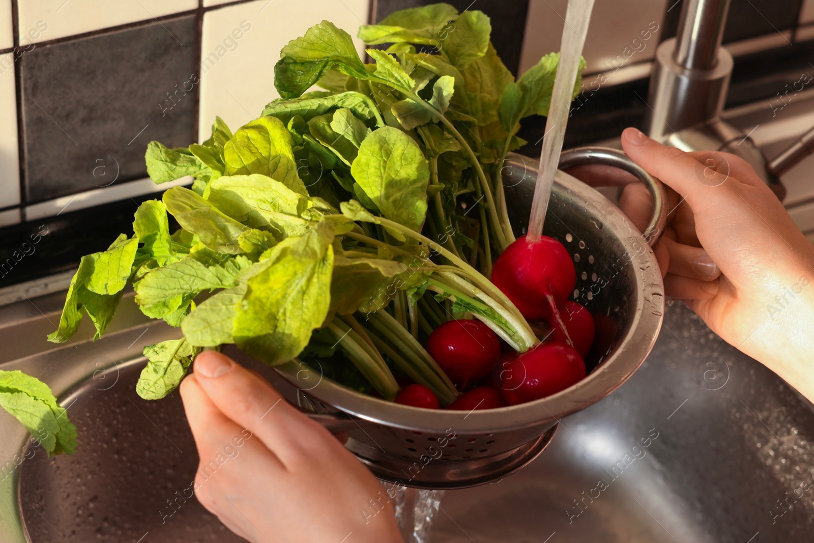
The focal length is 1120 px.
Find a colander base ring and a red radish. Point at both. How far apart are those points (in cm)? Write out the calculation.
Colander base ring: pixel (447, 469), depth ≈ 60.7 cm
Red radish: pixel (535, 275), depth ≈ 60.5 cm
Difference across the image ≈ 11.6 cm
Depth difference = 60.7 - 60.5 = 0.2 cm
Straight-line distance = √(difference across the image² + depth difference²) = √(11.6² + 0.2²) = 11.6 cm
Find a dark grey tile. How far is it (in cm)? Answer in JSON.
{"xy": [106, 105], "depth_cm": 68.7}
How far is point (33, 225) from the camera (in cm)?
71.3
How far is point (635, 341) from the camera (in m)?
0.56
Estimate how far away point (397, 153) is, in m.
0.56
